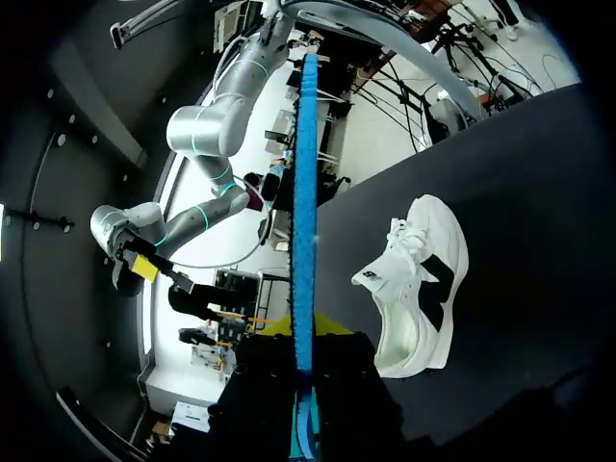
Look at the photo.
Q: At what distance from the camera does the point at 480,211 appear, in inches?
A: 8.7 in.
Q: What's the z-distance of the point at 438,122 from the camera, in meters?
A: 0.721 m.
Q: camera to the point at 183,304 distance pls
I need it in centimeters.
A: 187.7 cm.
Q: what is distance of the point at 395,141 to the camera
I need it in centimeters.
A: 168.8 cm.
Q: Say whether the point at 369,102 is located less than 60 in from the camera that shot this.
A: No.
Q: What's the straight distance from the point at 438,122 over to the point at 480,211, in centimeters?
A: 81.3 cm.
